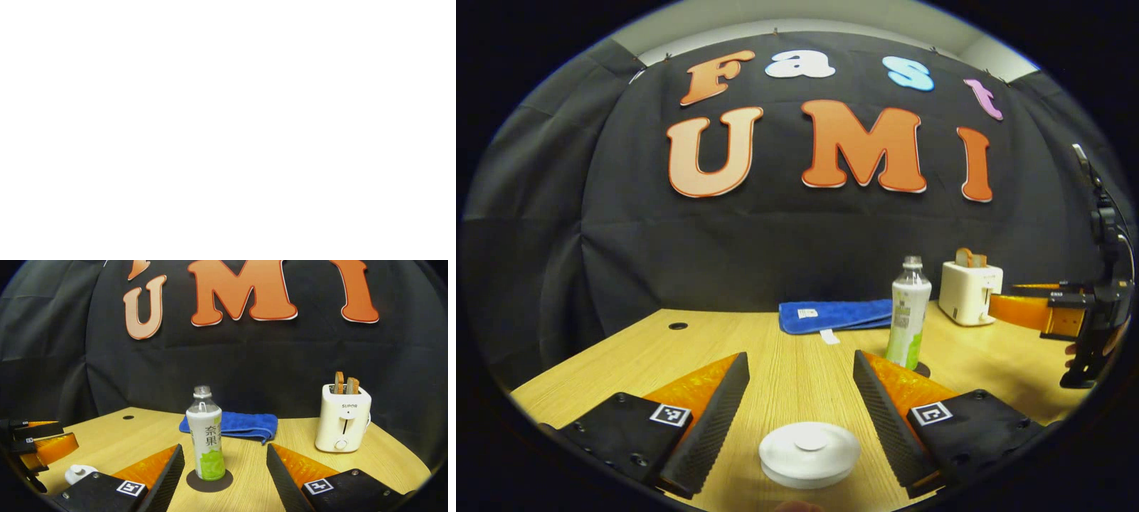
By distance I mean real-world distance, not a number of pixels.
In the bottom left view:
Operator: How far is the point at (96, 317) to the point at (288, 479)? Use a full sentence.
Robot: The actual distance between the point at (96, 317) and the point at (288, 479) is close to 1088 mm.
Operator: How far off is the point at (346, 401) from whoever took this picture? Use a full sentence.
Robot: The camera is separated from the point at (346, 401) by 261 mm.
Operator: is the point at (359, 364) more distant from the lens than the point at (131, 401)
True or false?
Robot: false
